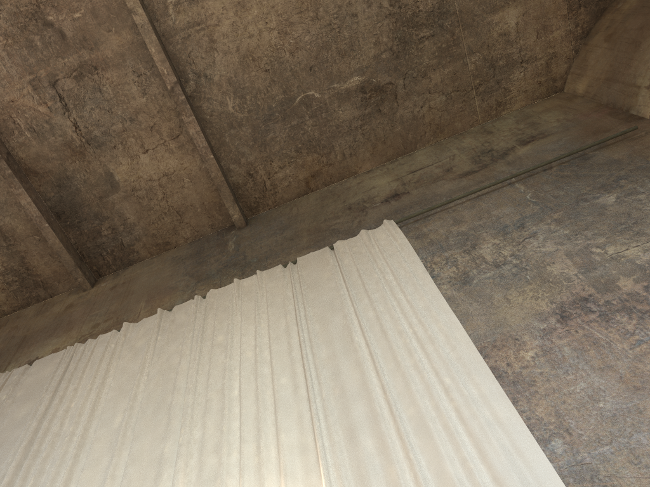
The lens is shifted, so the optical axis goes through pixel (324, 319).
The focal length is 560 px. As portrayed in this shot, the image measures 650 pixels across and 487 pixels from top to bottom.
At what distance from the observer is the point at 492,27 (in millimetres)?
9493

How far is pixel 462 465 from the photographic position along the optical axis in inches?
163

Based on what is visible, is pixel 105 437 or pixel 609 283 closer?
pixel 609 283

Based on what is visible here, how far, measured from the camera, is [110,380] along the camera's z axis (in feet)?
23.4

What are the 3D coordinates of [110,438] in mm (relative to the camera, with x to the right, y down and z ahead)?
(-2323, 1299, 6049)

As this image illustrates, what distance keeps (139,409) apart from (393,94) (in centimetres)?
697

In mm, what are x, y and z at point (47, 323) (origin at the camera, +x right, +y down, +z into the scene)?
(-4949, 76, 9963)

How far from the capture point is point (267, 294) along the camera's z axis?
24.3ft

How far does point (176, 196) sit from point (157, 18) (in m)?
2.90

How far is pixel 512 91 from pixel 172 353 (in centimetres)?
762

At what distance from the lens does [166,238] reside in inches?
420

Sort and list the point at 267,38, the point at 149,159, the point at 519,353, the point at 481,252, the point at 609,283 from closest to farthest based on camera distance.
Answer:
1. the point at 519,353
2. the point at 609,283
3. the point at 481,252
4. the point at 267,38
5. the point at 149,159

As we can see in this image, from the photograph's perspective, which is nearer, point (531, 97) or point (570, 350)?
point (570, 350)

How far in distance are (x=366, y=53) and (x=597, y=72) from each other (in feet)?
12.6

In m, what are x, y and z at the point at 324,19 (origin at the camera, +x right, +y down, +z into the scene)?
(-0.02, -4.90, 9.11)

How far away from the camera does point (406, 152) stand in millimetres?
10401

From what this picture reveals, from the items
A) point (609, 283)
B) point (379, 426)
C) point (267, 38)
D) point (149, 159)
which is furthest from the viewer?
point (149, 159)

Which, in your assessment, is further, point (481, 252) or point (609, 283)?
point (481, 252)

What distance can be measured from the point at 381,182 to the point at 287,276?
3.05 meters

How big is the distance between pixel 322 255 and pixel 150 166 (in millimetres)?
4175

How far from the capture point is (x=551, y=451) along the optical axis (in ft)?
13.6

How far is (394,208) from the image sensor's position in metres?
8.66

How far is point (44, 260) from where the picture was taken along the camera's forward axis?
10.6m
